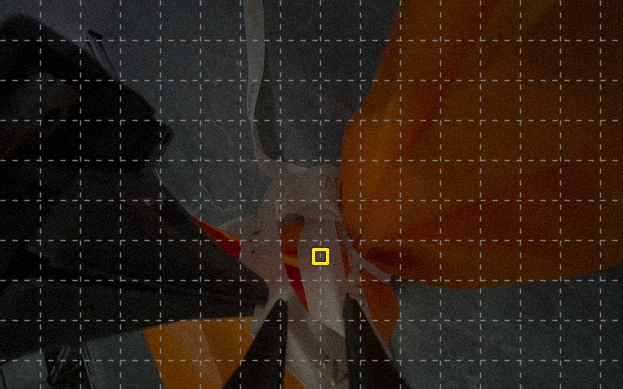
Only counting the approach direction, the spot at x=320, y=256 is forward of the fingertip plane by 32 mm.
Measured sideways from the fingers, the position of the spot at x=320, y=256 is 4 mm to the right.
